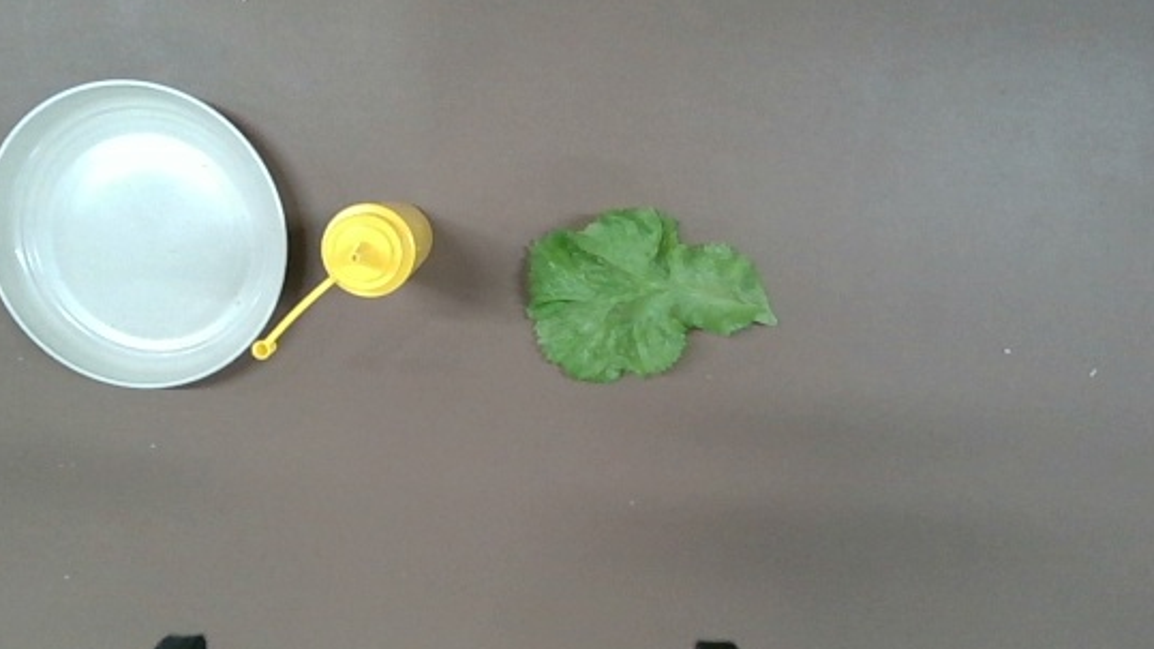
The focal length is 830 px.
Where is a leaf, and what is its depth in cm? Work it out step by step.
Position in the image: (619, 292)
Opposite edges: (536, 329), (735, 252)
Apparent size = √((735 − 536)² + (329 − 252)²) = 213 px
Real size ≈ 14.4 cm
Depth = focal length × real size / apparent size = 830 × 14.4 / 213 = 56.1 cm
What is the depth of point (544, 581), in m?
0.61
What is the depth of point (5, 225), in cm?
54.0
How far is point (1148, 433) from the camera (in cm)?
58.5
